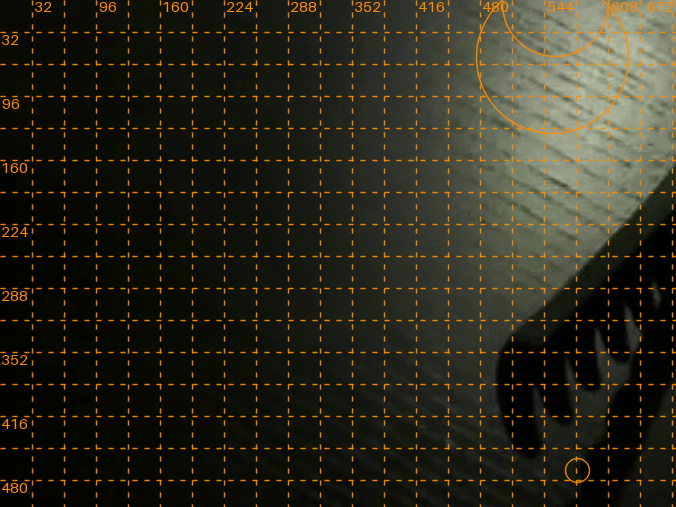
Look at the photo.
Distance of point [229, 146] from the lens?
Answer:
Approx. 329mm.
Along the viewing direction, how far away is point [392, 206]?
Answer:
Approx. 307mm.
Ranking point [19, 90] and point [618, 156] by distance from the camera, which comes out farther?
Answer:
Point [19, 90].
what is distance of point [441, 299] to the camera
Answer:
Approx. 292mm.
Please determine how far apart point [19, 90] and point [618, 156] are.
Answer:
Approx. 172mm.
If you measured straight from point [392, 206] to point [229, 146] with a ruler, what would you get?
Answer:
Approx. 51mm.
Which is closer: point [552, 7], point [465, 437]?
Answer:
Point [465, 437].
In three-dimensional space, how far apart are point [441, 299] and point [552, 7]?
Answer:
Approx. 91mm.
